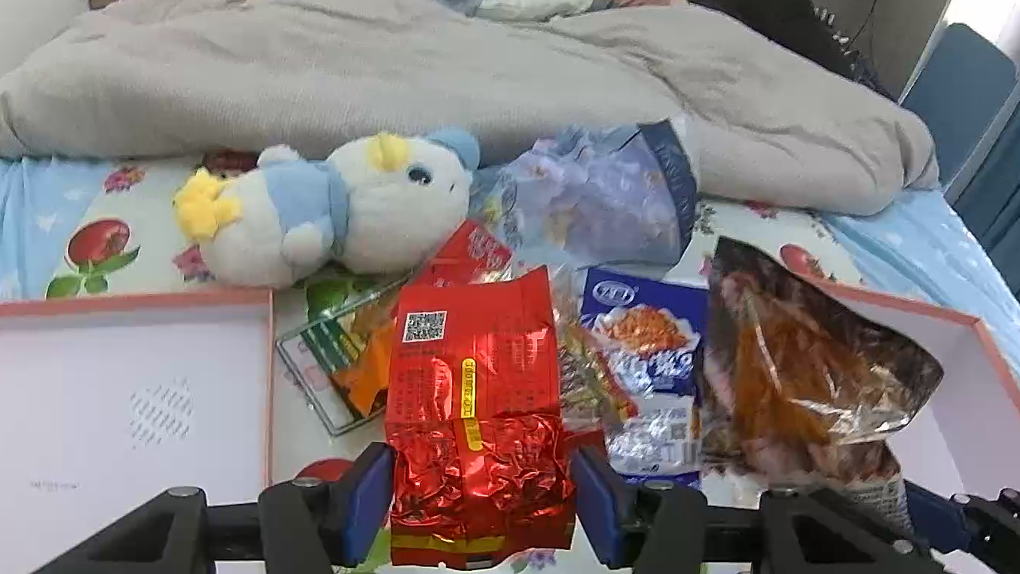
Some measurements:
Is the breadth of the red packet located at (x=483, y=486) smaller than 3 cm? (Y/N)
N.
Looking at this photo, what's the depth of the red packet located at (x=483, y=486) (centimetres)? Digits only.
15
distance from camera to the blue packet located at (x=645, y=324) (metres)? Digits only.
0.44
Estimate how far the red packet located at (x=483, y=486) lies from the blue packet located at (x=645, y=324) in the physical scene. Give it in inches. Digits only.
13
